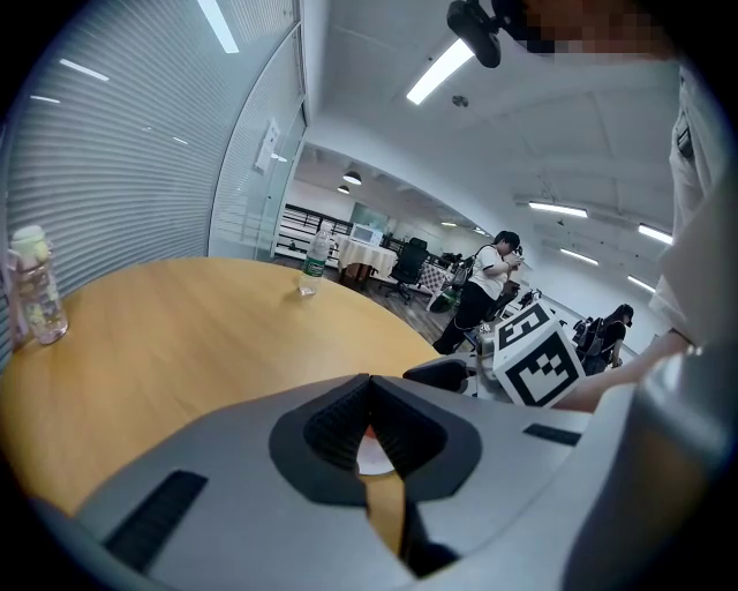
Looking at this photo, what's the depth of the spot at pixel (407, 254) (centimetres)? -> Approximately 300.7 cm.
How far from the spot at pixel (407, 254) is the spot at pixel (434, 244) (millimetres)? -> Approximately 2276 mm.
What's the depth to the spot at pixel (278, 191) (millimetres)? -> Approximately 2082 mm.
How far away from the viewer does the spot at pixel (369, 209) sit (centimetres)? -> Approximately 411.3 cm.
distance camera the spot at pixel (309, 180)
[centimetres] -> Approximately 359.6 cm.
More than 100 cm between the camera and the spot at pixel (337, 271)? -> Yes.
